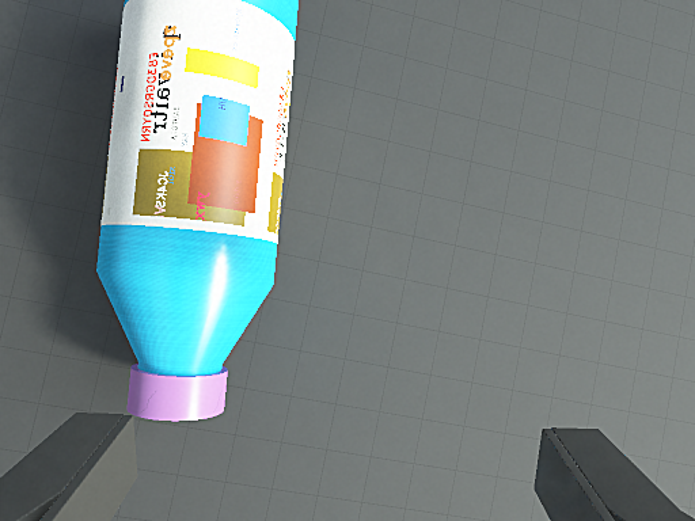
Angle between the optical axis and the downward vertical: 8°
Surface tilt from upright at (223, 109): 70°
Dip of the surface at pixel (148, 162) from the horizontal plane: 21°
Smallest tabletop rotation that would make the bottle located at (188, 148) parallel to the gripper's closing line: 87°
